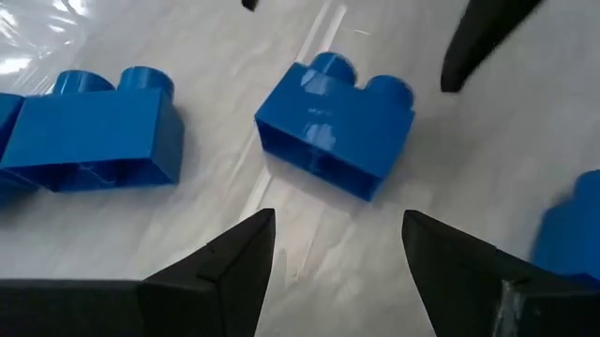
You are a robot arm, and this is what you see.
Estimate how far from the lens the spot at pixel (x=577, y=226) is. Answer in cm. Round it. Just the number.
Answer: 13
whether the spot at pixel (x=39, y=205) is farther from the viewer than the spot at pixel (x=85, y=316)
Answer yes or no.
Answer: yes
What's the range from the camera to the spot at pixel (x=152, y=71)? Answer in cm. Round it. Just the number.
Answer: 16
